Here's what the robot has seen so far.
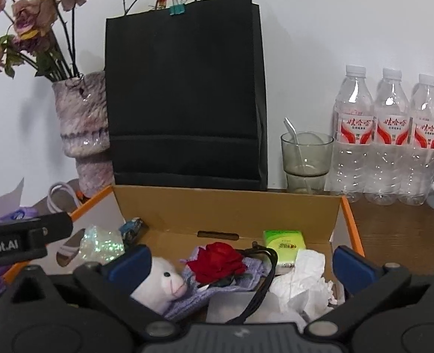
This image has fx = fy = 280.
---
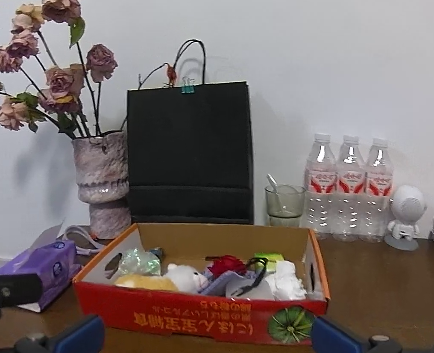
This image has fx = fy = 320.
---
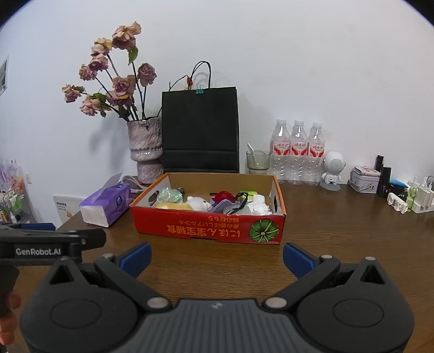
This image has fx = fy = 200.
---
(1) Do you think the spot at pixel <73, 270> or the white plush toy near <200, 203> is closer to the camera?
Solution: the spot at pixel <73, 270>
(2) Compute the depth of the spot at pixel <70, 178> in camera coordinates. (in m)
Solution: 0.972 meters
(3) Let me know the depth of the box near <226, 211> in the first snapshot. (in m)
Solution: 0.368 meters
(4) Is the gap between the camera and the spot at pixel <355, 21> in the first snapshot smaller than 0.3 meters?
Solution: no
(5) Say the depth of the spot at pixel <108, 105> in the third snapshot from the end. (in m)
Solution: 0.432 meters
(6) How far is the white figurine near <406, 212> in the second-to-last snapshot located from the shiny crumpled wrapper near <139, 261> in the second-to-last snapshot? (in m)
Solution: 0.549 meters
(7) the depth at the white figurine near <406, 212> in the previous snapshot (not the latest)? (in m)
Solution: 0.595 meters
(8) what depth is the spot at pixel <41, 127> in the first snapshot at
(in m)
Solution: 0.670 meters
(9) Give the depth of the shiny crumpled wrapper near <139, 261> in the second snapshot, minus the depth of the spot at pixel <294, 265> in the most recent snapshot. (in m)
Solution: 0.371 meters
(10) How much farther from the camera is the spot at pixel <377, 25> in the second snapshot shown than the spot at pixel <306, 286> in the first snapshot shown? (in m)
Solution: 0.355 meters
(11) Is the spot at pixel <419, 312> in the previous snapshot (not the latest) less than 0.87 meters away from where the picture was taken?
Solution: yes
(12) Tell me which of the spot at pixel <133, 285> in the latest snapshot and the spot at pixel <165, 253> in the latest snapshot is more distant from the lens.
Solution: the spot at pixel <165, 253> in the latest snapshot
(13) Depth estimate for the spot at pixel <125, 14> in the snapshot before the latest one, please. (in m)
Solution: 0.702 meters
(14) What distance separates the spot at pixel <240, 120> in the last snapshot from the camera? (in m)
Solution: 0.693 meters
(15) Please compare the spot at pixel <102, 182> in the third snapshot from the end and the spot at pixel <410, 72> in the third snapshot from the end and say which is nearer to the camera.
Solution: the spot at pixel <410, 72> in the third snapshot from the end
